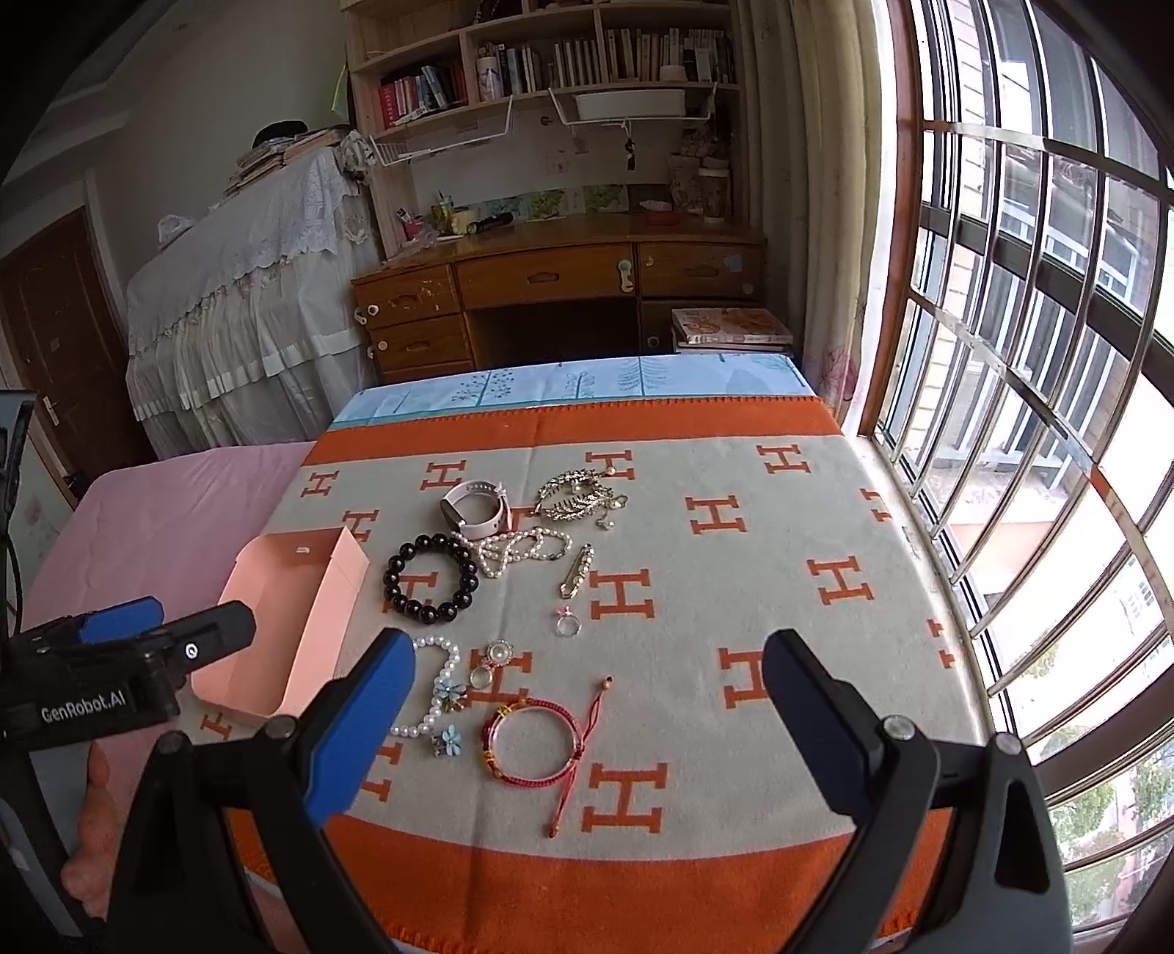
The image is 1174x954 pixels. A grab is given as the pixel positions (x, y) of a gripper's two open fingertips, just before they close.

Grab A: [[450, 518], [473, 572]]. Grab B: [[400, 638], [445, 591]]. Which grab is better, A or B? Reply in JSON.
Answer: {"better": "B", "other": "too_narrow"}

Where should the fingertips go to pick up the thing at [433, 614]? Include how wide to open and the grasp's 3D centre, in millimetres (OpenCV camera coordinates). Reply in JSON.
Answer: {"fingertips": [[435, 573], [485, 515]], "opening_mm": 71, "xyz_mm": [-109, 32, 373]}

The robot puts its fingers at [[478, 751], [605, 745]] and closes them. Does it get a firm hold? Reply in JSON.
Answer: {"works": false, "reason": "slips"}

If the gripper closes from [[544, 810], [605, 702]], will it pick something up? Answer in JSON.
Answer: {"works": false, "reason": "slips"}

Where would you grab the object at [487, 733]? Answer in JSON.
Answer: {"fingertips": [[498, 791], [556, 697]]}

